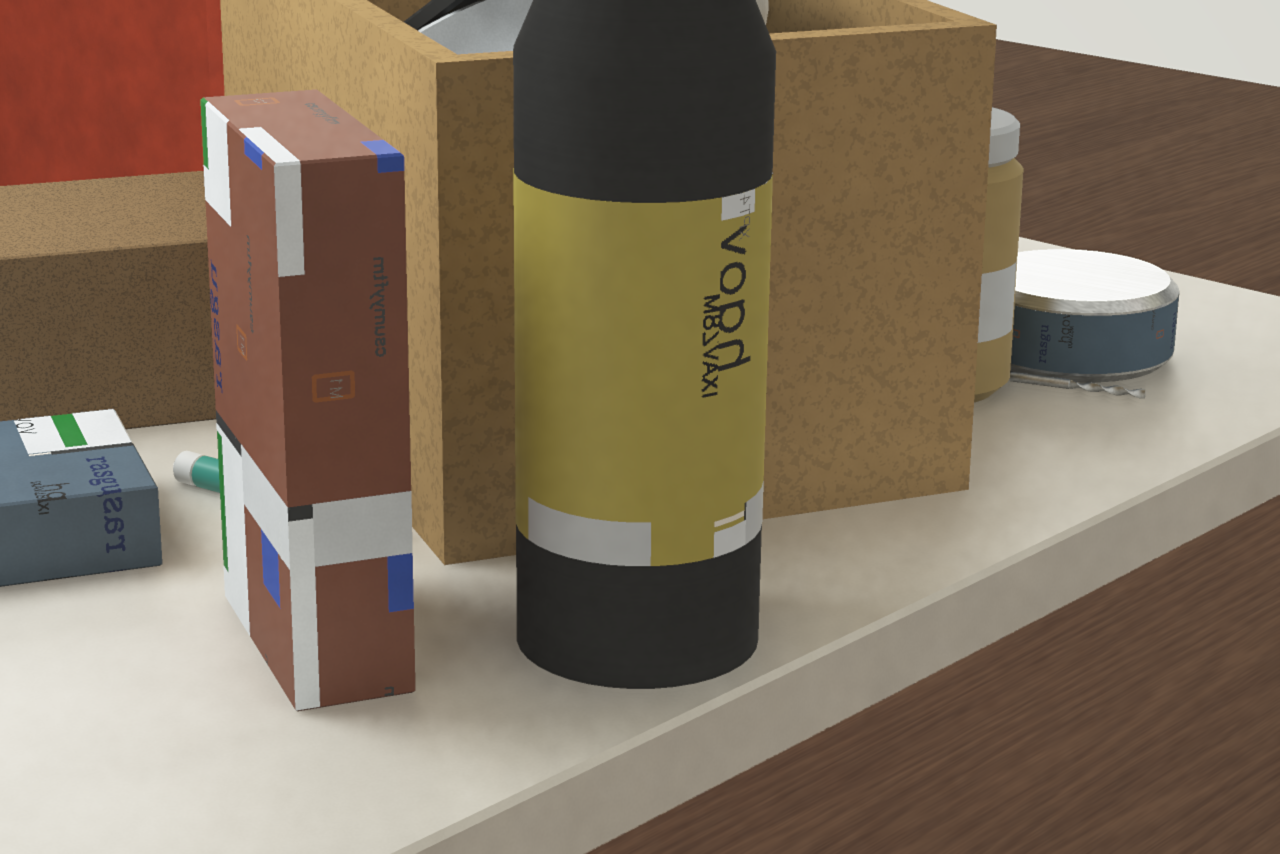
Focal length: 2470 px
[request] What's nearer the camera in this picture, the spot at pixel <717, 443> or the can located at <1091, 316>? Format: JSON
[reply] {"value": "spot at pixel <717, 443>"}
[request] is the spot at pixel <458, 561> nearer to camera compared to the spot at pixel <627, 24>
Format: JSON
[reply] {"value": false}
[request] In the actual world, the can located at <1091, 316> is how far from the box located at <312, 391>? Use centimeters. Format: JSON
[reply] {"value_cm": 41.5}
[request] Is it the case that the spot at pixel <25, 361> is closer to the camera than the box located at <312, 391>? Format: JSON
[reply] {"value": false}
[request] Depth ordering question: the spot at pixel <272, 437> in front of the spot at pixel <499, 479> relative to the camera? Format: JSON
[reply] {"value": true}
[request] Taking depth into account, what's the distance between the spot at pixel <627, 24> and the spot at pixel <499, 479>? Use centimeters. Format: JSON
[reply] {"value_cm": 20.0}
